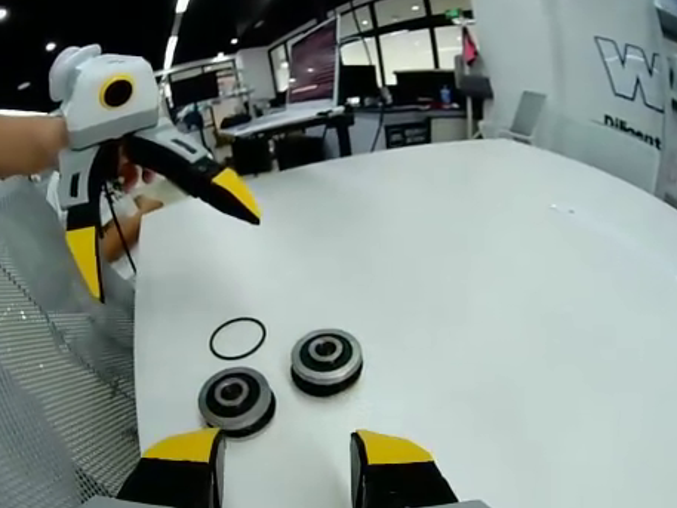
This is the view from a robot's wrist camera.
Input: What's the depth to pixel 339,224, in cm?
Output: Around 37.2 centimetres.
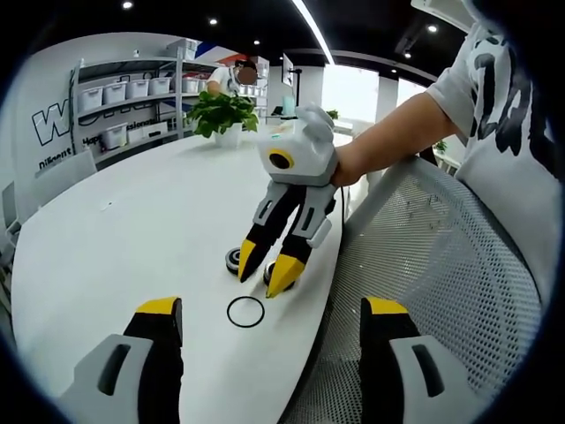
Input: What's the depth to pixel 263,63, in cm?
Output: Around 352.4 centimetres.
